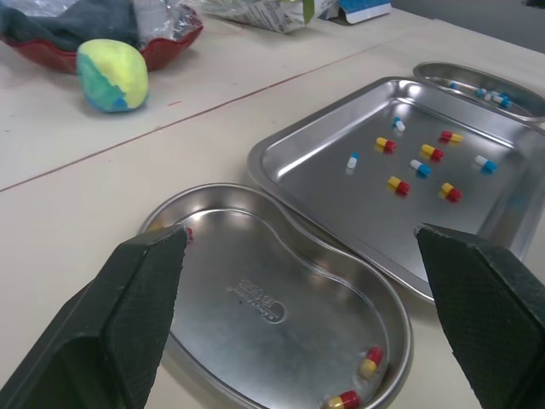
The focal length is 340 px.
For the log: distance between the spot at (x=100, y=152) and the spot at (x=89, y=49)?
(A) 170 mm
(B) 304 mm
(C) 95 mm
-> C
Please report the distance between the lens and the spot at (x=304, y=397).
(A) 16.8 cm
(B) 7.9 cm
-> A
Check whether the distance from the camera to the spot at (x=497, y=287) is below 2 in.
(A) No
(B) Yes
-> A
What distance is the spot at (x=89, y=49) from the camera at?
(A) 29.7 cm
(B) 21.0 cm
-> A
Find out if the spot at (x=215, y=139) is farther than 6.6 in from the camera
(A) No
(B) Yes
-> B
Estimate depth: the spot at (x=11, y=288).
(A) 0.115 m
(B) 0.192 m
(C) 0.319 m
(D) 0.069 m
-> B
